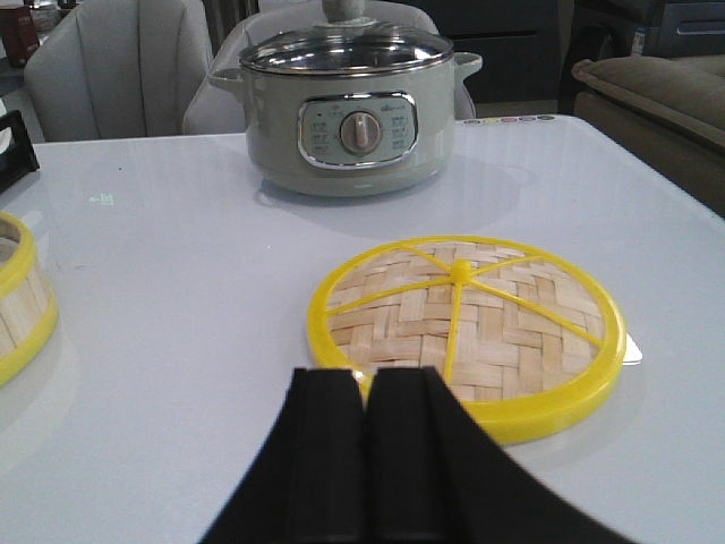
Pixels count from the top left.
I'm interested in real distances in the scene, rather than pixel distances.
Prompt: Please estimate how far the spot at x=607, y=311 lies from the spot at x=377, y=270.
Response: 166 mm.

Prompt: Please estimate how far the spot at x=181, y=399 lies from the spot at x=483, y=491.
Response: 320 mm.

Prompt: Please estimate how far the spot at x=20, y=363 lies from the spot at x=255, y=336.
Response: 157 mm.

